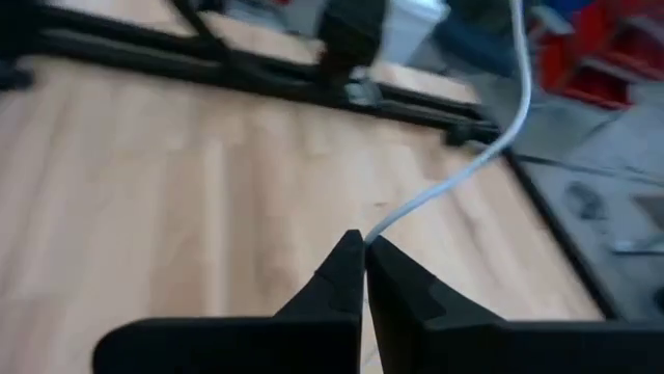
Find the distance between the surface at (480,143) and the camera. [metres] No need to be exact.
0.60 metres

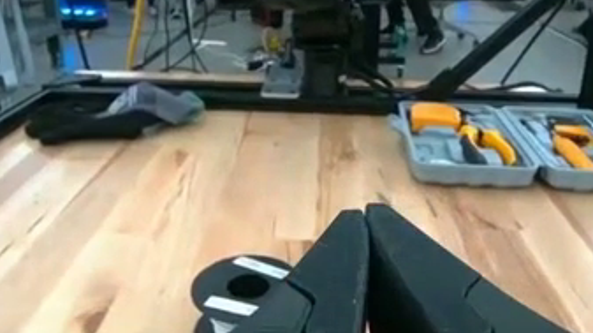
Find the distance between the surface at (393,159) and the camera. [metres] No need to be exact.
0.63 metres

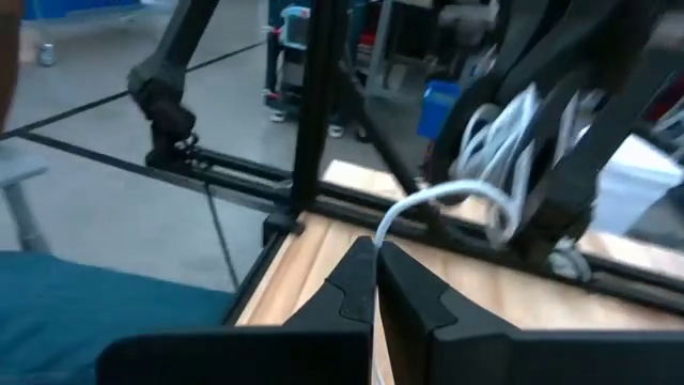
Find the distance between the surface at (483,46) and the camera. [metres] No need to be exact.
0.23 metres

